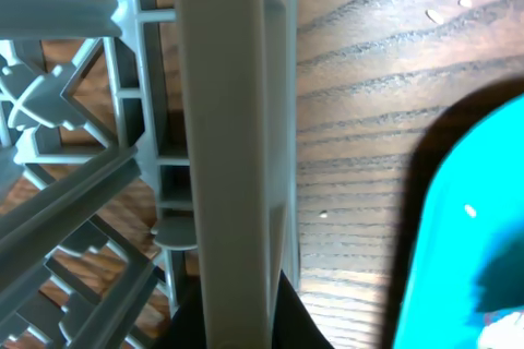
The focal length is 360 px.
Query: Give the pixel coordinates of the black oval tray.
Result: I don't see any black oval tray in this image.
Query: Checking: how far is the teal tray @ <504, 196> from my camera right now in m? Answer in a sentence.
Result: In this image, the depth of the teal tray @ <504, 196> is roughly 0.136 meters.
